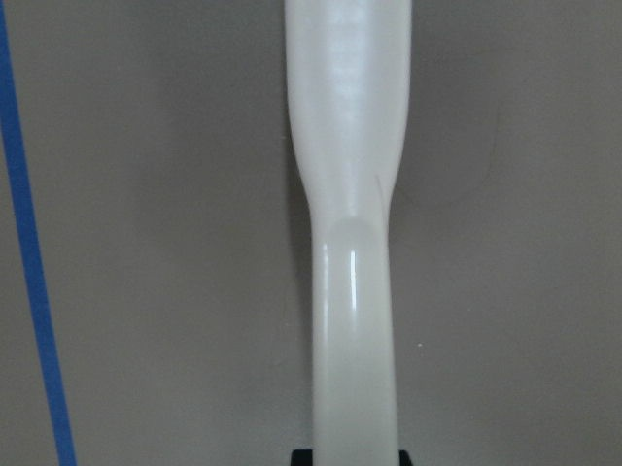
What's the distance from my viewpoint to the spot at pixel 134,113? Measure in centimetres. 21.5 centimetres
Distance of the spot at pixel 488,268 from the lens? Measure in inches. 9.1 inches
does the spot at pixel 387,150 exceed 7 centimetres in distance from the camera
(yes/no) yes
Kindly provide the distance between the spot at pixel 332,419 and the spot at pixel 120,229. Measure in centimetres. 15.2 centimetres
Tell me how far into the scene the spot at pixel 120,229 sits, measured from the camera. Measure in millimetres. 227 millimetres
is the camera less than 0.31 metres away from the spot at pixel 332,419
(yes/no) yes
